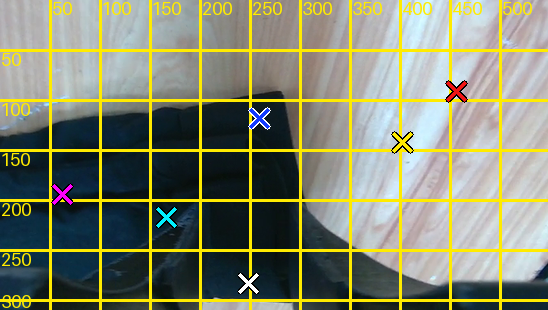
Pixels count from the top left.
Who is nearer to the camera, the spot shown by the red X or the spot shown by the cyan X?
the spot shown by the red X
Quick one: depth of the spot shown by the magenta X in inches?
approx. 6.0 inches
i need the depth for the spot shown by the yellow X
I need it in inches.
approx. 5.6 inches
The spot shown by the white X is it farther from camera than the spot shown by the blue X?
yes
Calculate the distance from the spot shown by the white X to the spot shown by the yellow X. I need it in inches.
approx. 3.6 inches
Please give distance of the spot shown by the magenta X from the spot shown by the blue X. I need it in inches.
approx. 3.8 inches
